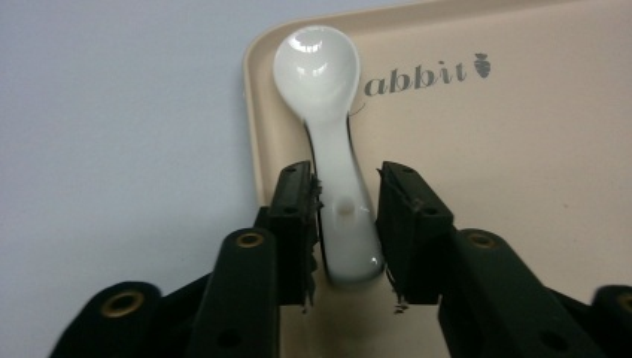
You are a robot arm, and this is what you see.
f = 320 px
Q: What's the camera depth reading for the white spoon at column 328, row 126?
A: 13.5 centimeters
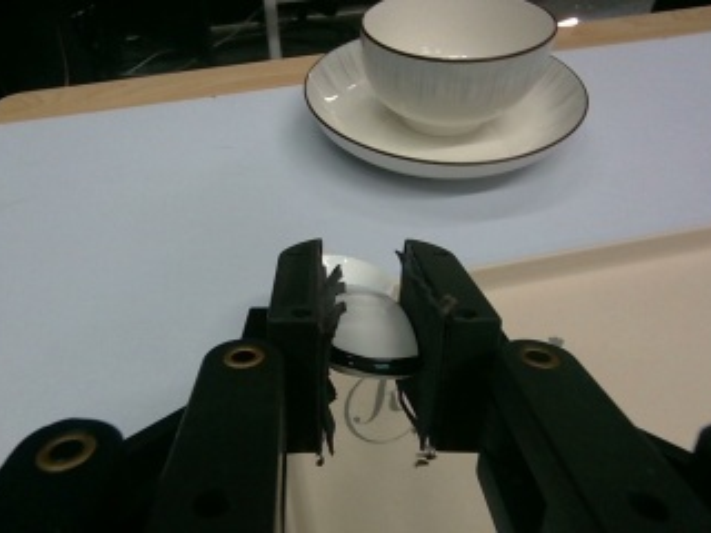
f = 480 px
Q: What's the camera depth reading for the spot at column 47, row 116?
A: 39.1 centimeters
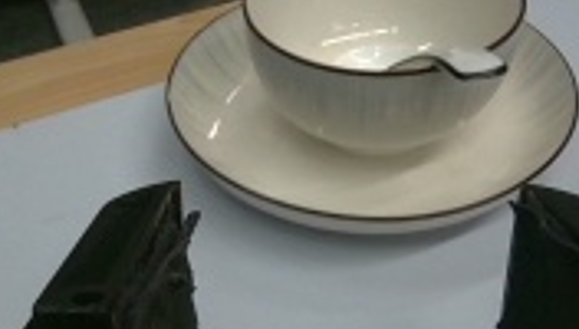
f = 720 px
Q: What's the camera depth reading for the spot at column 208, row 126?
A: 33.1 centimeters
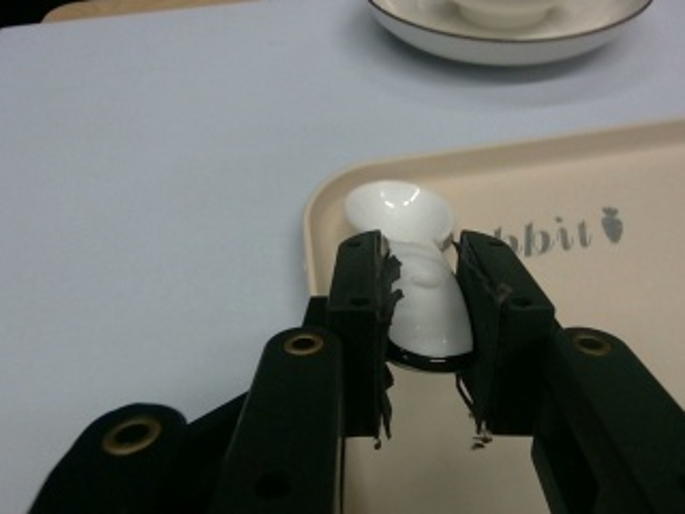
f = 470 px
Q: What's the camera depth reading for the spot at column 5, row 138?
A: 27.1 centimeters
